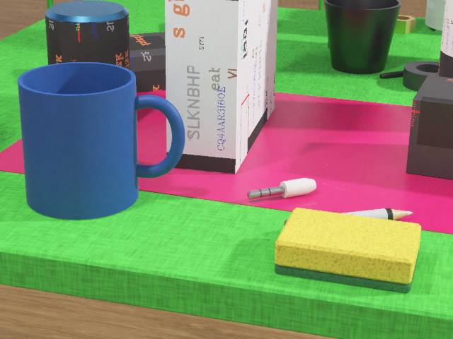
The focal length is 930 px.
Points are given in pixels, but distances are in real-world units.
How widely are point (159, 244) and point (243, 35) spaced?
7.55 inches

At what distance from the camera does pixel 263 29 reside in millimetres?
824

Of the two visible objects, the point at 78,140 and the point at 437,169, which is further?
the point at 437,169

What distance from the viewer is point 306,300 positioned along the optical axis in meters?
0.588

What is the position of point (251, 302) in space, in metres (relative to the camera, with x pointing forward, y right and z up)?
(0.600, 0.016, -0.086)

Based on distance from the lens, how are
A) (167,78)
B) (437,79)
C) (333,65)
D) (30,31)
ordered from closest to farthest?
(167,78) < (437,79) < (333,65) < (30,31)

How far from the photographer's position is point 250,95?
79.4cm

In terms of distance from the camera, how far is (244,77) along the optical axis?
2.501 ft

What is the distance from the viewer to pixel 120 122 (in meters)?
0.672

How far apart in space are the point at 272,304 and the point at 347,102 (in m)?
0.392

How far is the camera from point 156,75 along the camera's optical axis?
966 millimetres

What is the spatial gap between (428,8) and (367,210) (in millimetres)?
598

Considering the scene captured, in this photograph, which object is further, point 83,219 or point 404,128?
point 404,128

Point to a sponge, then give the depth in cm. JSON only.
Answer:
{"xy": [348, 249], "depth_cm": 59.3}

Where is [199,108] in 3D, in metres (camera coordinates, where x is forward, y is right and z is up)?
(0.751, -0.022, 0.049)

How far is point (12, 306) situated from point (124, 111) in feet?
4.594

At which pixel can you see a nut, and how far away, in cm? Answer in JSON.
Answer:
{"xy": [405, 25], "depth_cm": 121.2}

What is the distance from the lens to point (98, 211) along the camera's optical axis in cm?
68.4

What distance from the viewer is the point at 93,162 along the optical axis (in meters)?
0.668
